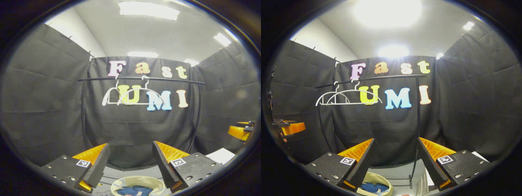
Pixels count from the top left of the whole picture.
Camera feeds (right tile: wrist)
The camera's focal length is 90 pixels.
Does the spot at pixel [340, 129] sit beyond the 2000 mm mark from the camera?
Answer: Nope
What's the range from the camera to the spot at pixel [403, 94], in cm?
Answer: Estimated at 116.6 cm.
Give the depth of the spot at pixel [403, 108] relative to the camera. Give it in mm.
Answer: That's 1103 mm.
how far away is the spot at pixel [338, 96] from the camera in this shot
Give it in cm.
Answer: Looks like 118.4 cm.
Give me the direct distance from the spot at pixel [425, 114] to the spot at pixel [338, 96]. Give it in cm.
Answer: That's roughly 131.3 cm.
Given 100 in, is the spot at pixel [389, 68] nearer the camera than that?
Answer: Yep
